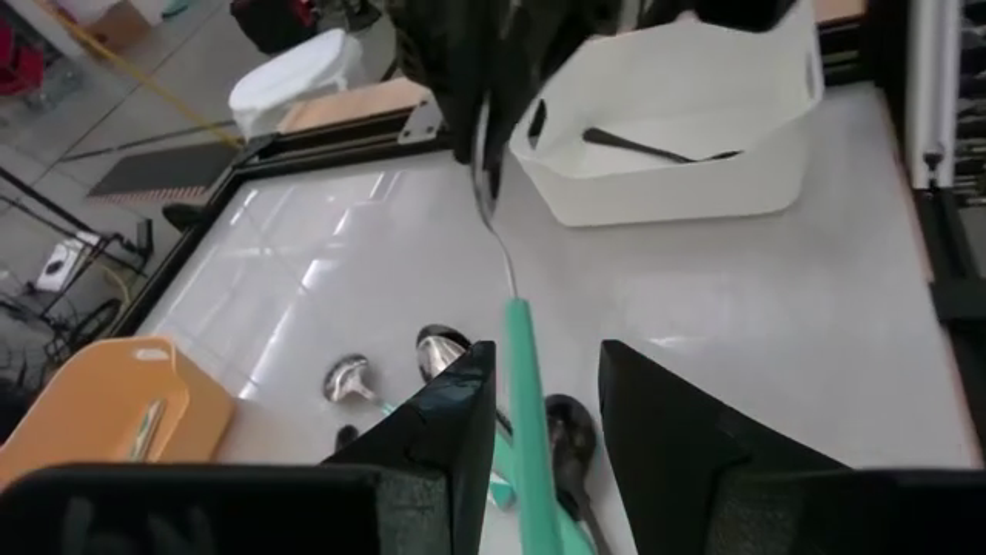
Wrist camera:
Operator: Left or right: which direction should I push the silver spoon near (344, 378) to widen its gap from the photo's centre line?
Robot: Left.
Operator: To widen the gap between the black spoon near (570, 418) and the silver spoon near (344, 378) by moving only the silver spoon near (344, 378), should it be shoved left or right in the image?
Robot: Left.
